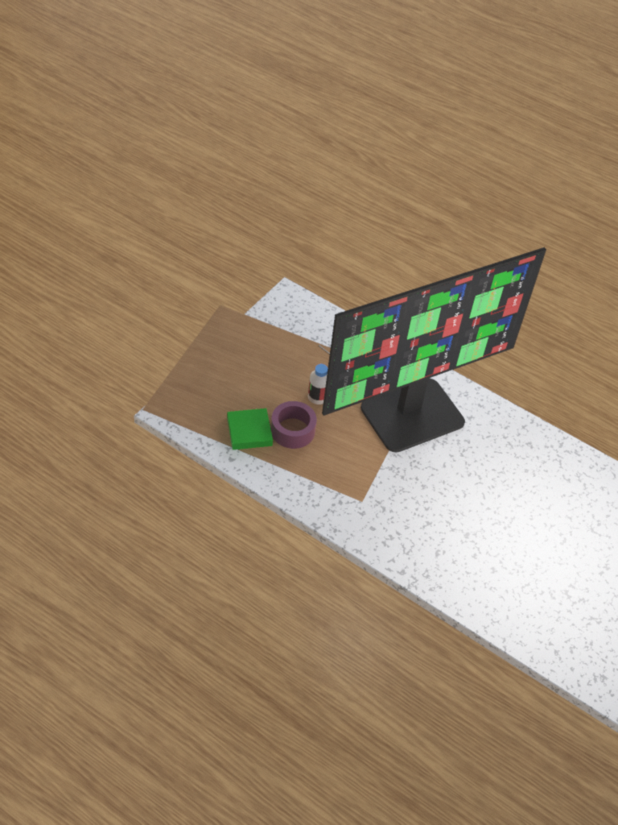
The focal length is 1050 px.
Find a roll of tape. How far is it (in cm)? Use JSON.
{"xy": [294, 413], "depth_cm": 253.0}
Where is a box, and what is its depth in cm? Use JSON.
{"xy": [249, 429], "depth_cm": 248.3}
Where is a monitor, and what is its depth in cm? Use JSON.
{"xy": [425, 347], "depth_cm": 237.0}
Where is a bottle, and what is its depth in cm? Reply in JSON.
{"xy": [318, 384], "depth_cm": 252.1}
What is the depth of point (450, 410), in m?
2.583
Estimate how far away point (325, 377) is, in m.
2.518
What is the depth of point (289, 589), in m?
3.300
